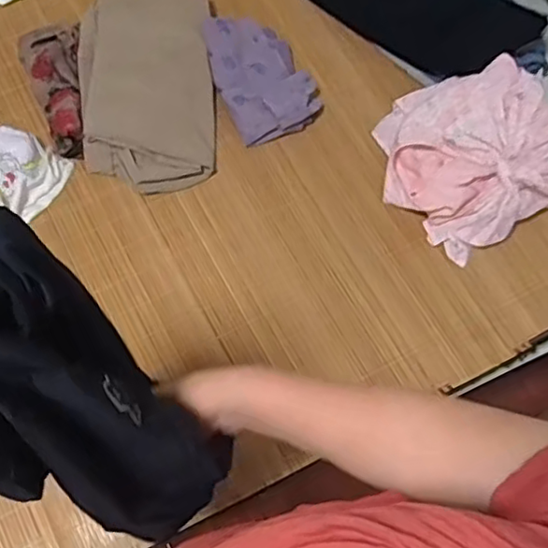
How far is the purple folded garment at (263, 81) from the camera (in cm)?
103.6
